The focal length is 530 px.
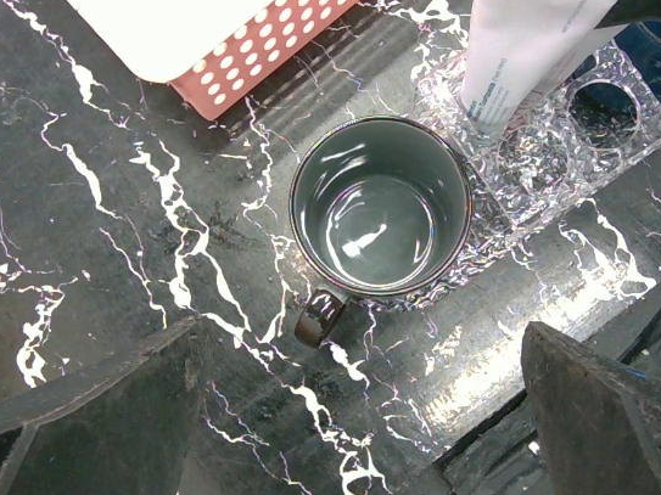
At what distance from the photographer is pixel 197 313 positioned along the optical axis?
348mm

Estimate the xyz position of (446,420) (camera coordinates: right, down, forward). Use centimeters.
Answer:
(7.4, 11.0, 32.6)

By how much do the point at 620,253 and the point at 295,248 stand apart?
0.707 ft

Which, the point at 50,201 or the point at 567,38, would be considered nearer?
the point at 567,38

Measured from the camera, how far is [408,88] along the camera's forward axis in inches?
14.21

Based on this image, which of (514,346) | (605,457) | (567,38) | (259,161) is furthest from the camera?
(259,161)

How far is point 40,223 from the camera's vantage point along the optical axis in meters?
0.364

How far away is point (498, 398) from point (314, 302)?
5.77 inches

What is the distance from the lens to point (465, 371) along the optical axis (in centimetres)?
33.0

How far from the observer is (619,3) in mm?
199

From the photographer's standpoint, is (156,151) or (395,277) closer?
(395,277)

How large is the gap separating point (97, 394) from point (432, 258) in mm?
254

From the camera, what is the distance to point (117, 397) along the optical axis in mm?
98

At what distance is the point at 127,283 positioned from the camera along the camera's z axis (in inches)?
13.94

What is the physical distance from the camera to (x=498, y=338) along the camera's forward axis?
33.1 centimetres

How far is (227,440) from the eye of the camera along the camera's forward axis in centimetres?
33.4

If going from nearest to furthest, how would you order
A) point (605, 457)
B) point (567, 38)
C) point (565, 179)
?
point (605, 457) → point (567, 38) → point (565, 179)

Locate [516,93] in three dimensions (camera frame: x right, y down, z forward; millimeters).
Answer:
(85, -70, 236)

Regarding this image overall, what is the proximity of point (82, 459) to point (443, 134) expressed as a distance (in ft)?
0.757

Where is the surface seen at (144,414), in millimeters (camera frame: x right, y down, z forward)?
(-38, 34, 109)

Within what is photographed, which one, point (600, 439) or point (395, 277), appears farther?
point (395, 277)

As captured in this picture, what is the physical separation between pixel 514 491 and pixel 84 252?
1.048 feet

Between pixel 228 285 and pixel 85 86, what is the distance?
17.0 cm
